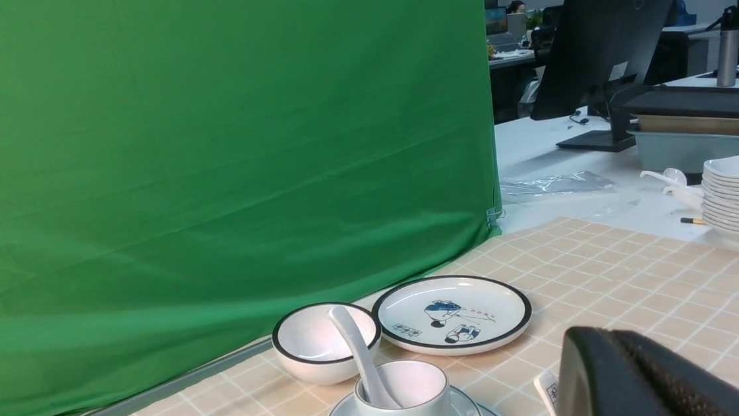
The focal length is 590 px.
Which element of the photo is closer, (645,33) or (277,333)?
(277,333)

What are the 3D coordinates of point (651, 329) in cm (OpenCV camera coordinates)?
(32.1, 13.8, 67.3)

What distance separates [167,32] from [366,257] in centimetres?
37.9

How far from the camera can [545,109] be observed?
1.373 m

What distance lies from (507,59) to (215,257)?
3751 millimetres

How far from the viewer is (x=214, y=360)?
2.279ft

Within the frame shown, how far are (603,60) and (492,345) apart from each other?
1041 millimetres

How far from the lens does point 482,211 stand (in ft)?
3.154

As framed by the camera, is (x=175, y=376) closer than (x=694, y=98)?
Yes

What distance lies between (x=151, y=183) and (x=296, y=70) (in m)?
0.213

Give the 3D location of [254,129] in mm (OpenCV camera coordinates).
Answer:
(-133, -91, 692)

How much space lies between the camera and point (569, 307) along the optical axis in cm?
73.8

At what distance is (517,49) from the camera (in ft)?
15.092

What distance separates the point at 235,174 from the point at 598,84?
109.9 cm

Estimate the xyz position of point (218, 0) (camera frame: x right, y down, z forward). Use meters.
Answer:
(-0.159, -0.220, 0.638)

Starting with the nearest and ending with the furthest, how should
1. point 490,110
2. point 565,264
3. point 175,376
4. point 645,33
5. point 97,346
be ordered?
1. point 97,346
2. point 175,376
3. point 565,264
4. point 490,110
5. point 645,33

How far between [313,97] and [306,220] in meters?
0.154

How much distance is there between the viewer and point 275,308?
742 mm

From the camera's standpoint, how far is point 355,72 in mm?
761

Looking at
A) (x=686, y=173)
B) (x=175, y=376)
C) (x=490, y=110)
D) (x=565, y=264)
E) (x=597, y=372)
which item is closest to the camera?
(x=597, y=372)

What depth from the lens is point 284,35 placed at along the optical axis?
69.1cm

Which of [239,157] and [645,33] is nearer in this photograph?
[239,157]

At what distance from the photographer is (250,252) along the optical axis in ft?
2.353
